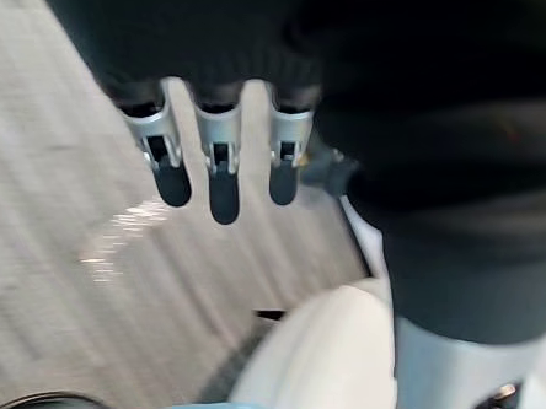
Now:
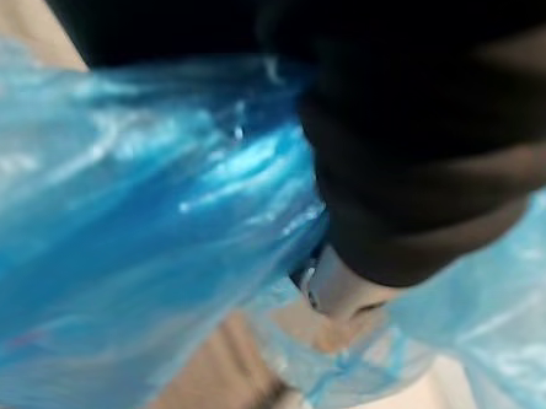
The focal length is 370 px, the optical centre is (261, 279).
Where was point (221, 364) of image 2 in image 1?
[190, 327]
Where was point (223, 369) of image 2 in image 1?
[192, 331]
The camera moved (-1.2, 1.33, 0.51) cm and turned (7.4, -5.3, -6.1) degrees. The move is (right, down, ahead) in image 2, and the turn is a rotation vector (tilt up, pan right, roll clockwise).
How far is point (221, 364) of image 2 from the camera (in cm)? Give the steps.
Same point in image 1: (190, 327)
Lens distortion: small
With the camera's turn undone = (190, 327) rotated by (-7.4, 5.3, 6.1) degrees = (216, 369)
Disparity in x = 216 - 221 = -5 px, too small to triangulate
Depth ≈ 86.9 cm
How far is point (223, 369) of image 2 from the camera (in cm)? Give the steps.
Same point in image 1: (192, 331)
Lens distortion: small
With the camera's turn undone = (192, 331) rotated by (-7.4, 5.3, 6.1) degrees = (218, 374)
Disparity in x = 218 - 223 = -5 px, too small to triangulate
Depth ≈ 87.0 cm
